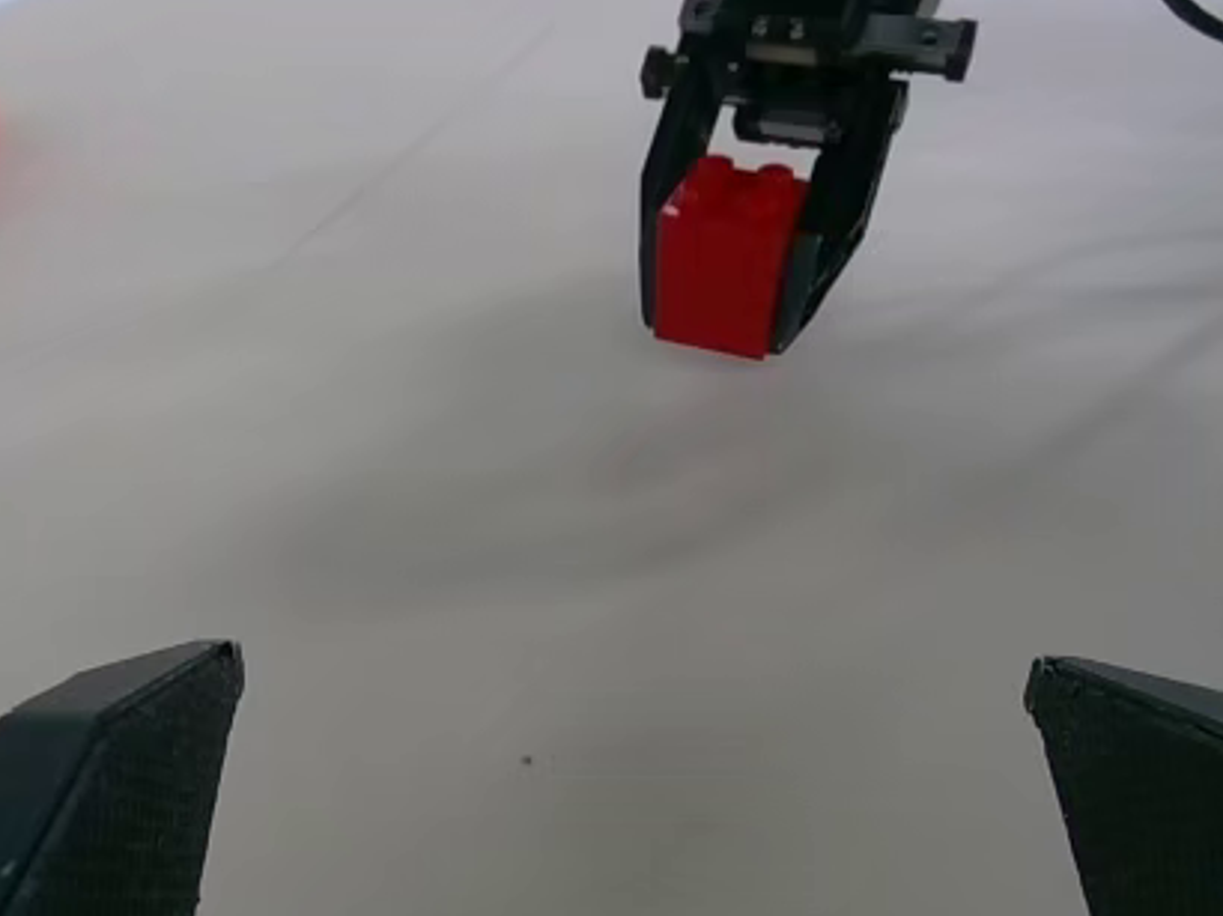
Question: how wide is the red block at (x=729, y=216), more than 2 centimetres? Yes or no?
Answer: yes

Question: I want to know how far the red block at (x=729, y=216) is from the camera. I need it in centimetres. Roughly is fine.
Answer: 30 centimetres

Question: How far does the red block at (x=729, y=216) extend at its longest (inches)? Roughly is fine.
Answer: 2 inches

